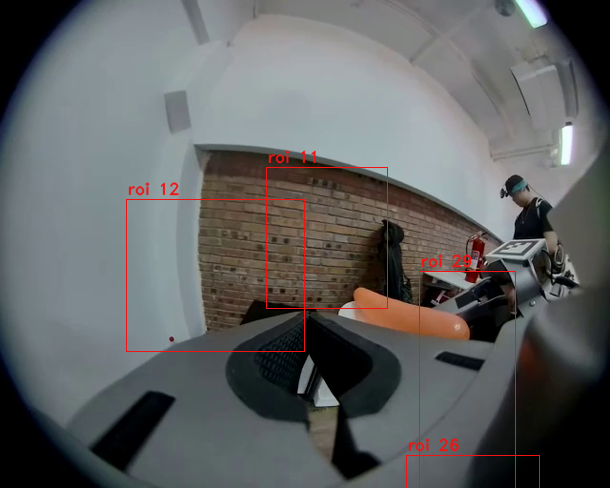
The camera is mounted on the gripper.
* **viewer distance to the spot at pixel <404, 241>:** 1106 mm
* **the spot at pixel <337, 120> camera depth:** 720 mm
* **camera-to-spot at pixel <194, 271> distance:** 806 mm
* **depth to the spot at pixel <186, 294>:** 715 mm
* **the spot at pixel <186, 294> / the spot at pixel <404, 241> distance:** 1673 mm
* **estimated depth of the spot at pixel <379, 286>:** 1118 mm
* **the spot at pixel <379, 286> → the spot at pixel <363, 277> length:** 202 mm
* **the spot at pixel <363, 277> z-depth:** 1072 mm
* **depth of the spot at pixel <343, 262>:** 1018 mm
